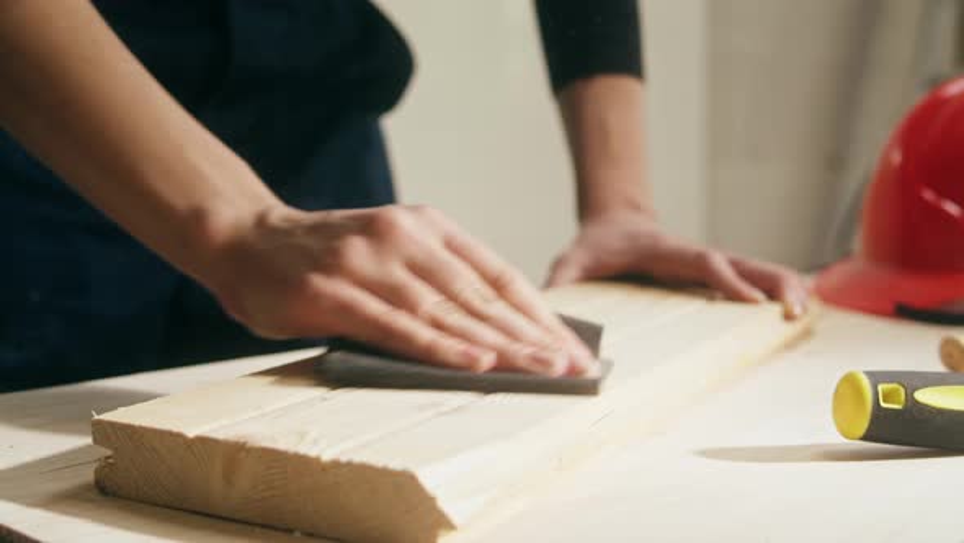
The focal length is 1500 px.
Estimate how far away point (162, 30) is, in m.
0.87
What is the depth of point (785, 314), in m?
0.85
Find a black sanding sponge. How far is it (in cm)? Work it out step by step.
Position in the image: (441, 378)
Edges: (317, 368), (611, 365)
Size in the image = √((611 − 317)² + (368 − 365)²) = 294 px
True size ≈ 12.5 cm
Depth = focal length × true size / size in the image = 1500 × 12.5 / 294 = 63.8 cm
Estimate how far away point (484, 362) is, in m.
0.64
